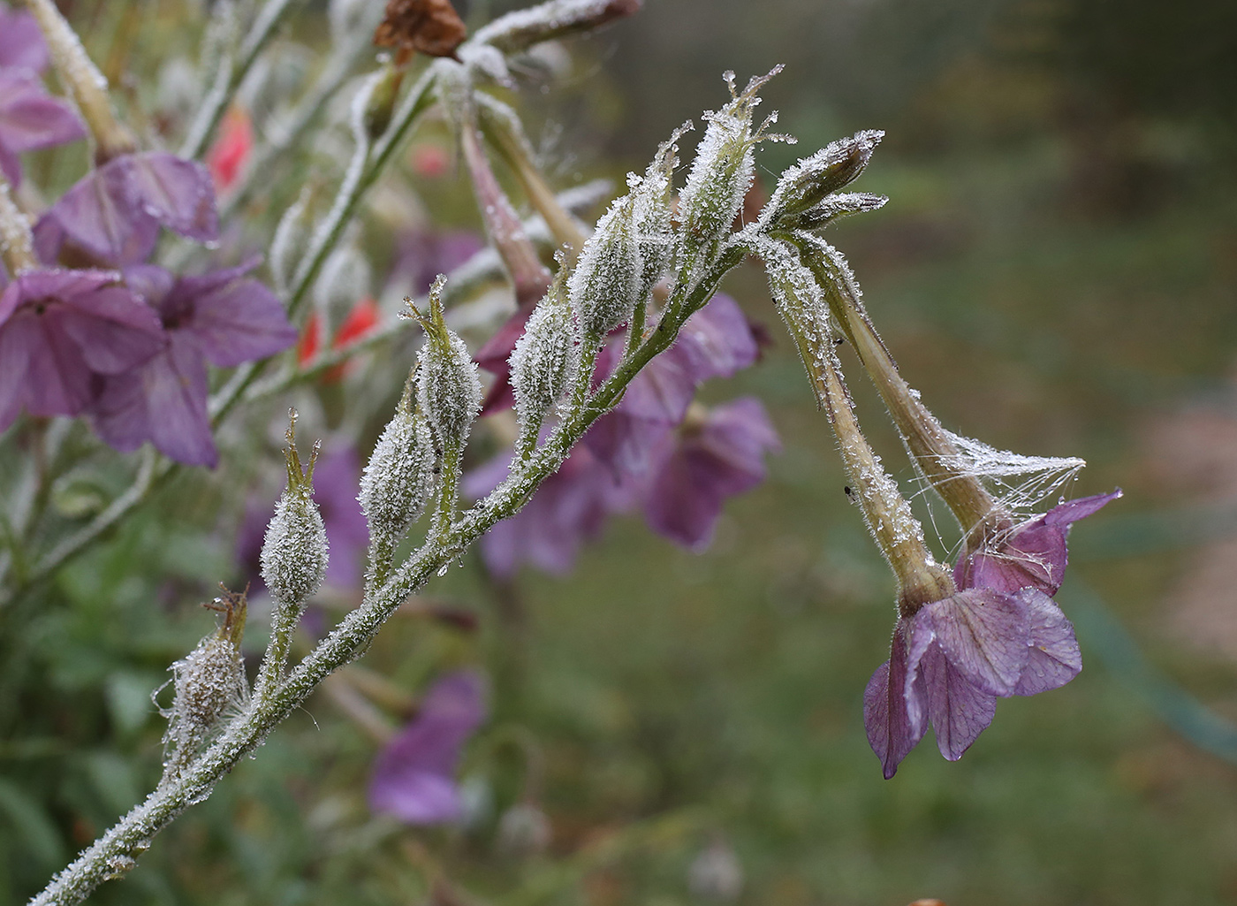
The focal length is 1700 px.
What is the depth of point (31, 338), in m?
0.224
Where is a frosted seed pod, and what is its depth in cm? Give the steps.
Pixel: (206, 686)
Endpoints: (169, 780), (243, 592)
Span in pixels = sqrt((243 - 169)^2 + (780 - 592)^2) = 202 px
Physical span: about 2.1 cm
Distance = focal length * physical span / span in pixels = 1700 * 2.1 / 202 = 17.7 cm
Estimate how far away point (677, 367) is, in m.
0.225
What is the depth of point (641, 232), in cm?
17.7
